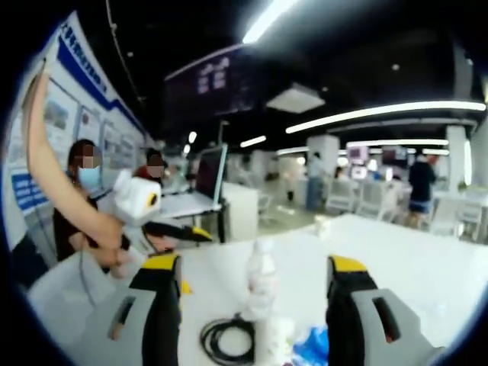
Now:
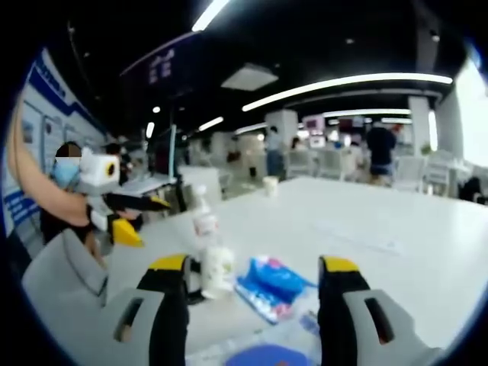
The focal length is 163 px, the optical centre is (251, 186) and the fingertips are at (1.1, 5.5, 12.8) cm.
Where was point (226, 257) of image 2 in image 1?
[289, 331]
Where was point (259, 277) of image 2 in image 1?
[319, 347]
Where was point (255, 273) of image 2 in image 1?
[314, 342]
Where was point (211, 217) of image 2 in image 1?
[271, 278]
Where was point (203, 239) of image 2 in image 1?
[255, 297]
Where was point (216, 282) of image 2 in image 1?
[277, 358]
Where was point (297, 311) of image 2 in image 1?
out of view
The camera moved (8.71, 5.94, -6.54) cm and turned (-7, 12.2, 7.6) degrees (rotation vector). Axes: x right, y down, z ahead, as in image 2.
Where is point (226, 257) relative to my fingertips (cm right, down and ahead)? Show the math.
Same point in image 1: (289, 331)
Lens distortion: too large to triangulate
Estimated depth ≈ 27.0 cm
Right of the camera ≈ -4.5 cm
Down from the camera ≈ 12.8 cm
From the fingertips = (right, down, depth) − fingertips = (-4.5, 12.8, 27.0) − (1.1, 5.5, 12.8) = (-5.6, 7.3, 14.2) cm
Between the fingers? no
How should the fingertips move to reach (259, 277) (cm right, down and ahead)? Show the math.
Same point in image 1: (319, 347)
Lens distortion: too large to triangulate
Estimated depth ≈ 25.9 cm
Right of the camera ≈ 1.4 cm
Down from the camera ≈ 16.3 cm
From the fingertips = (right, down, depth) − fingertips = (1.4, 16.3, 25.9) − (1.1, 5.5, 12.8) = (0.3, 10.8, 13.1) cm
Between the fingers? no
